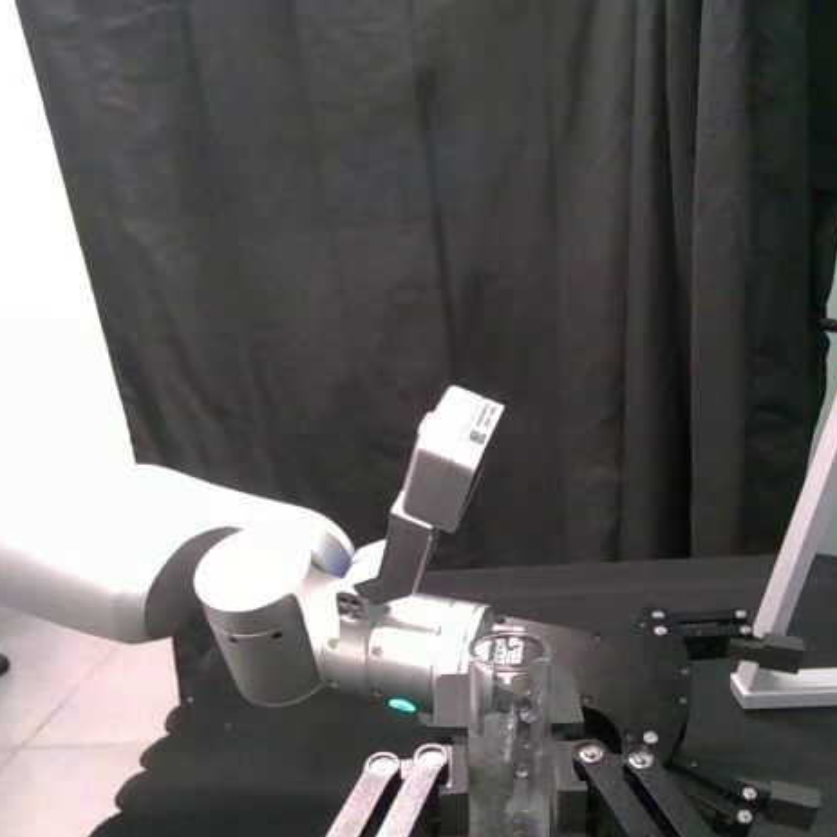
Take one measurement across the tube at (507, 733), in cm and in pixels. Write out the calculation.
True size: about 1.7 cm
Edge pixels: (469, 733), (552, 733)
Apparent size = 552 - 469 = 83 px
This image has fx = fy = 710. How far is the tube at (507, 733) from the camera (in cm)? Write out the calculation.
Depth = focal length * true size / apparent size = 710 * 1.7 / 83 = 14.5 cm
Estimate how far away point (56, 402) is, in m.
1.69
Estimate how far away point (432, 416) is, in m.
0.27
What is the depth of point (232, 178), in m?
1.15
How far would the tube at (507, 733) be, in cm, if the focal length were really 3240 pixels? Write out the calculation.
Depth = focal length * true size / apparent size = 3240 * 1.7 / 83 = 66.4 cm
